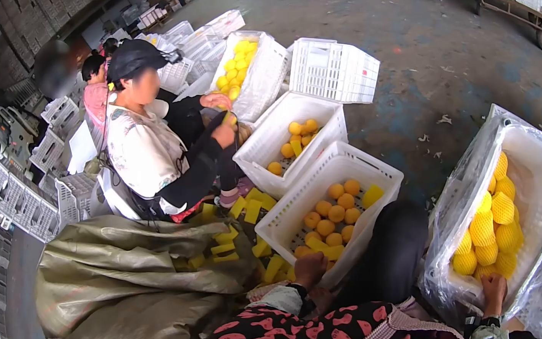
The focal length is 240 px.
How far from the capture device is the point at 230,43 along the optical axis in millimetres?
1127

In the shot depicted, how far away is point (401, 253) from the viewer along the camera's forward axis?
0.408 meters

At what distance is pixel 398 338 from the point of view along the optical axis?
8.29 inches

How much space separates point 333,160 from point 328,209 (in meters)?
0.198

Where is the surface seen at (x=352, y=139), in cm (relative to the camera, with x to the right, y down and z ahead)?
(40.5, -14.7, 110.8)

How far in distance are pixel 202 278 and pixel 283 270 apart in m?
0.323

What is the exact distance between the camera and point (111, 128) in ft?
2.108

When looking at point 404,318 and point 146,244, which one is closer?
point 404,318

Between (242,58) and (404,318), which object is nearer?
(404,318)

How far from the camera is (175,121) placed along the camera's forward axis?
1.652 metres

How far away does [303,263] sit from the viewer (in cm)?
62.8

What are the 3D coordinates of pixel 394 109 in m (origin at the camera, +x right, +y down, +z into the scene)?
(0.663, -0.317, 1.114)

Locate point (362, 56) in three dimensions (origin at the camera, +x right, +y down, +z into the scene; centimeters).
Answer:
(39.9, -49.4, 89.3)

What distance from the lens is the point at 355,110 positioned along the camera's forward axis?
121.3 centimetres

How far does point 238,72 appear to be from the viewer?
3.613ft

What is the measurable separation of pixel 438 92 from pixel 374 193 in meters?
0.756

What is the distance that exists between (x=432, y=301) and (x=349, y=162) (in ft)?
1.940

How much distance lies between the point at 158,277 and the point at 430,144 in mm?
1266

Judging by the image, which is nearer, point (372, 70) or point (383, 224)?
point (383, 224)

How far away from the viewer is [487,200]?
42.6cm

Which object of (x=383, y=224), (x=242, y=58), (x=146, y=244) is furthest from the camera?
(x=242, y=58)

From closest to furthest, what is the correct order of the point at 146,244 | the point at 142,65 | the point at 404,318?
the point at 404,318
the point at 142,65
the point at 146,244

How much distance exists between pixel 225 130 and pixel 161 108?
411 millimetres
